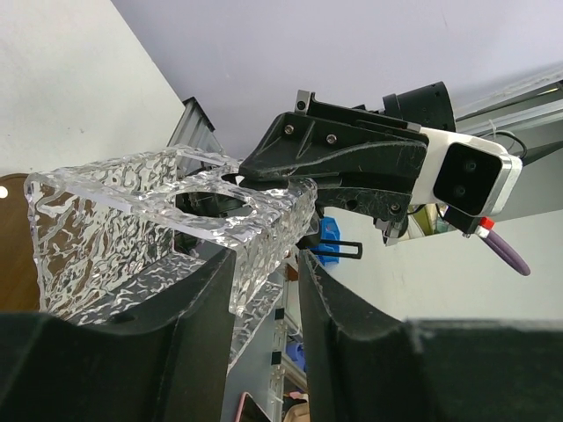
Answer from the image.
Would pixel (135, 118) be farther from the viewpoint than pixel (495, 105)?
no

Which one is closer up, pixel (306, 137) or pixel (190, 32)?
pixel (306, 137)

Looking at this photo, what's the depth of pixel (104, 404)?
approx. 3.7 cm

